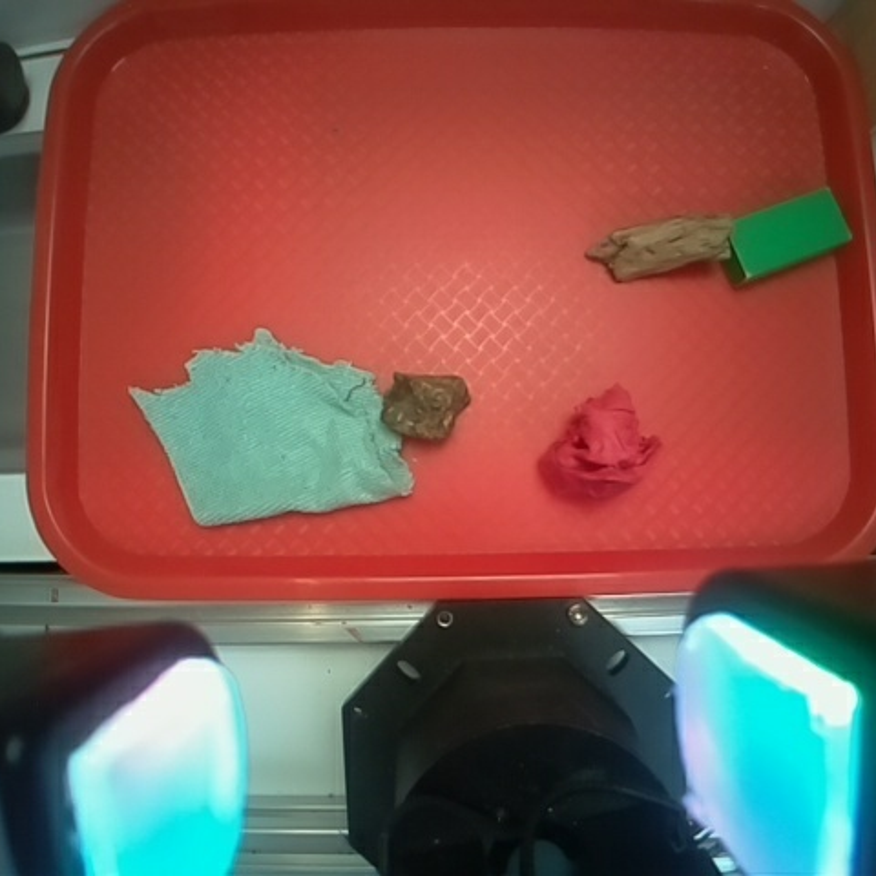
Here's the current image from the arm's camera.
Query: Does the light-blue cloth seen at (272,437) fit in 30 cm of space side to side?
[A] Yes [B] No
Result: A
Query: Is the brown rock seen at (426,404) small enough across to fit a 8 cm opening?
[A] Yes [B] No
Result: A
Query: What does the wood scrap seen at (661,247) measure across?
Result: 2.4 cm.
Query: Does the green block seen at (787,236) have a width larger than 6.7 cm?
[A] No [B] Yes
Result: A
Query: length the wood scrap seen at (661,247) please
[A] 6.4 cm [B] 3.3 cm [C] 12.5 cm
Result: A
